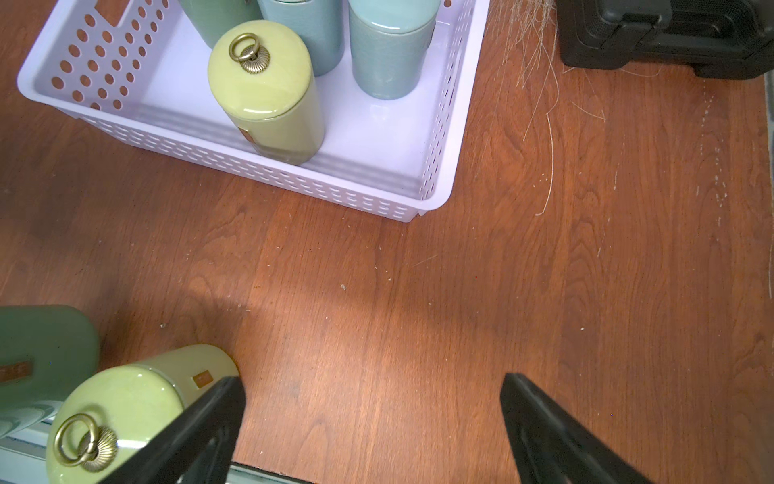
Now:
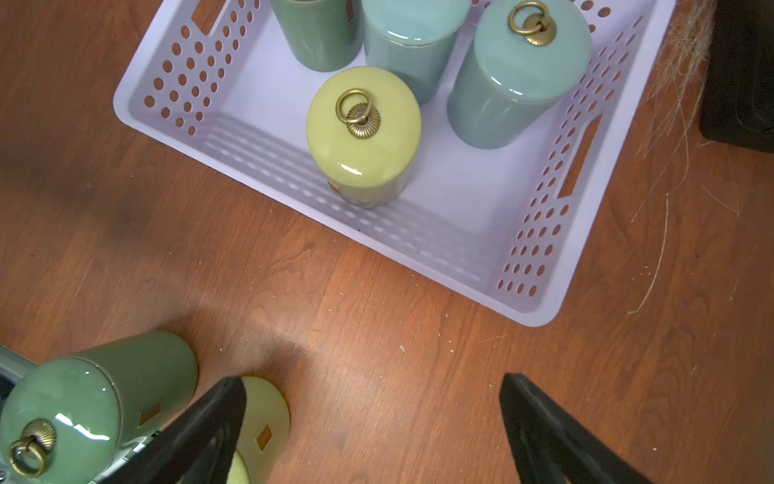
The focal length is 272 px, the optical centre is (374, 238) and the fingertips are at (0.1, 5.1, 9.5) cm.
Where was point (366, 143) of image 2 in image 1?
[260, 77]
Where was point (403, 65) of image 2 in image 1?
[297, 26]
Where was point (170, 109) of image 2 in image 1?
[82, 93]
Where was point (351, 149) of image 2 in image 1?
[247, 84]
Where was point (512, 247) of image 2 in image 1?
[424, 171]
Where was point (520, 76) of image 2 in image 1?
[392, 11]
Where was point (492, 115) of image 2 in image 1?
[384, 60]
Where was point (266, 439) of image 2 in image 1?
[205, 380]
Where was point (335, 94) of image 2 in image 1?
[228, 41]
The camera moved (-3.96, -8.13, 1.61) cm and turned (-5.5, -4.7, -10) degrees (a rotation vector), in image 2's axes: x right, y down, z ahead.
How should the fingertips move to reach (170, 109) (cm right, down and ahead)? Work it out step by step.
Same point in image 1: (82, 93)
Lens distortion: small
With the camera's turn undone = (82, 93) rotated by (5.5, 4.7, 10) degrees = (140, 24)
Disparity in y = 24 - 109 = -85 px
Pixels from centre = 24 - 238 = -214 px
Depth = (focal length * move down - pixels from centre * move ahead) / disparity = (272 * (-8.13) - (-214) * 1.61) / (-85) = (-2211.36 - (-344.54)) / (-85) = -1866.82 / (-85) = 22.0 cm
Right of the camera ~ -16.6 cm
Down from the camera ~ -9.7 cm
From the fingertips = (right, down, depth) - fingertips = (-16.6, -9.7, 22.0) - (0.1, 5.1, 9.5) = (-16.7, -14.8, 12.5) cm
Between the fingers? no
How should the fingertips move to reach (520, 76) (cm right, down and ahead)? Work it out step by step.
Same point in image 1: (392, 11)
Lens distortion: small, but non-square pixels can throw off triangulation
Depth by eye ~ 18.2 cm
Right of the camera ~ 9.8 cm
Down from the camera ~ -10.2 cm
From the fingertips = (right, down, depth) - fingertips = (9.8, -10.2, 18.2) - (0.1, 5.1, 9.5) = (9.7, -15.3, 8.7) cm
Between the fingers? no
